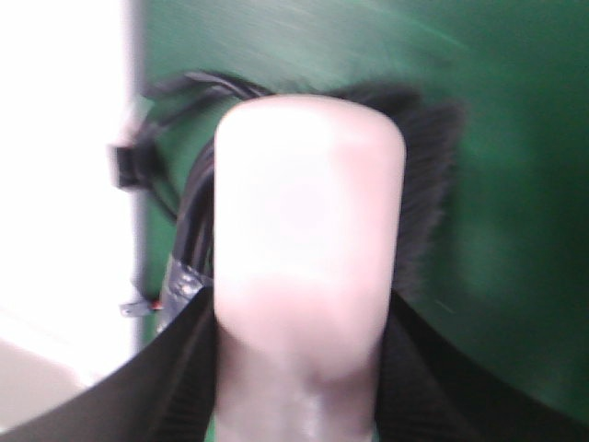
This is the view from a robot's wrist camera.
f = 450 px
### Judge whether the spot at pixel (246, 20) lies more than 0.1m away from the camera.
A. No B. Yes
B.

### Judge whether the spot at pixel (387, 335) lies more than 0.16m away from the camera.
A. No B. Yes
A.

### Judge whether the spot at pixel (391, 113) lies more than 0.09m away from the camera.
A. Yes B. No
A.

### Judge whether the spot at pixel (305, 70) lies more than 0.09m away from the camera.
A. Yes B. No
A.

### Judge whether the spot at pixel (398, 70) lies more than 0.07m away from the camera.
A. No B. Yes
B.

